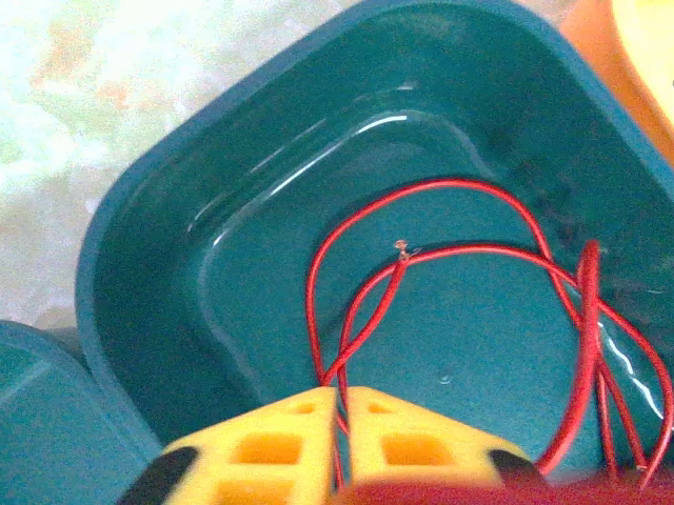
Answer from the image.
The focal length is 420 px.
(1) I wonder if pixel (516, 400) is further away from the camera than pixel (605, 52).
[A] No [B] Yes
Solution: B
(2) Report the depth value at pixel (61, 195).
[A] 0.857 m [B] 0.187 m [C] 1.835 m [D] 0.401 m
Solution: B
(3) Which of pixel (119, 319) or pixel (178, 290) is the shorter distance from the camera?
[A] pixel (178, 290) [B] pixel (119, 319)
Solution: B
